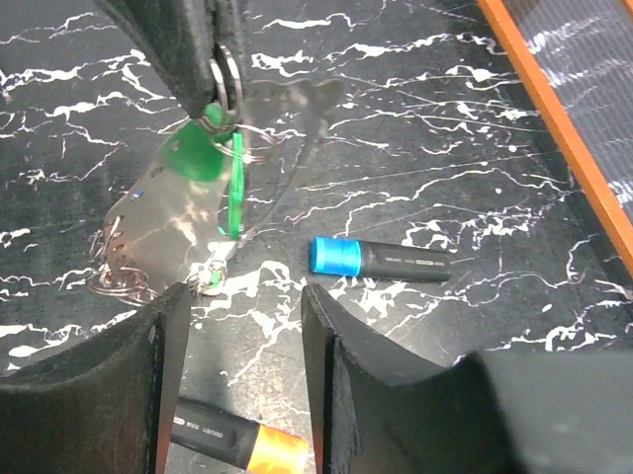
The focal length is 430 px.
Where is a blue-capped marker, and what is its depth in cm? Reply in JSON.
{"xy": [343, 257], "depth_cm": 30.4}
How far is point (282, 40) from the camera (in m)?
0.38
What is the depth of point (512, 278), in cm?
33.5
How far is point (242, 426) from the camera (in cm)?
26.1
